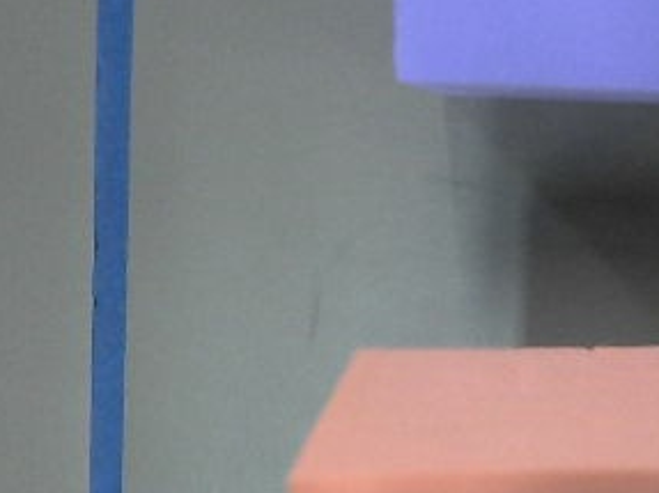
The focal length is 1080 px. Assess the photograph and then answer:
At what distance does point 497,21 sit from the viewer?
0.21m

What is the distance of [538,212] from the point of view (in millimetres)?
273

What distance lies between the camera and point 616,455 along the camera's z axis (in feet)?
0.38

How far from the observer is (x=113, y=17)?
0.30 m

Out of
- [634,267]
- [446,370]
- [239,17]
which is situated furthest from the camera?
[239,17]

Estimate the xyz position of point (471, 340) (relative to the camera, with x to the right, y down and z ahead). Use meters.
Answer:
(0.037, 0.025, 0.281)

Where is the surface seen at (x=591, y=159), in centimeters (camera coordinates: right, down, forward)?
(6.6, -2.2, 26.8)

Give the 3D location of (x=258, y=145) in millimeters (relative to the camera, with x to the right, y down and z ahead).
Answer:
(-18, -26, 292)

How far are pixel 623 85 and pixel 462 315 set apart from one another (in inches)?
3.68

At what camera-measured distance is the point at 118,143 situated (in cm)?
30.3

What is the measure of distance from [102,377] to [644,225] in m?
0.16

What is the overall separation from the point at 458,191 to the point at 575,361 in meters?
0.12

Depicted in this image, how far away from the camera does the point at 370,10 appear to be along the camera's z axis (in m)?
0.28

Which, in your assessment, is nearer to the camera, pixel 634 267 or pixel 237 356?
pixel 634 267

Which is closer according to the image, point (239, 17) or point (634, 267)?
point (634, 267)

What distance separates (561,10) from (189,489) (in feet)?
0.57

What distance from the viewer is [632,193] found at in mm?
266

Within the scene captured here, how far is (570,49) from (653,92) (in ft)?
0.06

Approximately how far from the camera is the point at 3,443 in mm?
323

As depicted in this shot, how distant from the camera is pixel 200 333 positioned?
302 millimetres

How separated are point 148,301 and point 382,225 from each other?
7.0cm

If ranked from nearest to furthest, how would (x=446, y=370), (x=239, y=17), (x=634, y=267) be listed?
(x=446, y=370), (x=634, y=267), (x=239, y=17)
